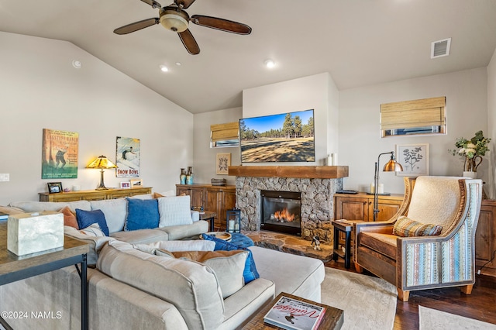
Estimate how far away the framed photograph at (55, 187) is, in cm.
420.5
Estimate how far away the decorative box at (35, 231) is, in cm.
117.9
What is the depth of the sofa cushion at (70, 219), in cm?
264.9
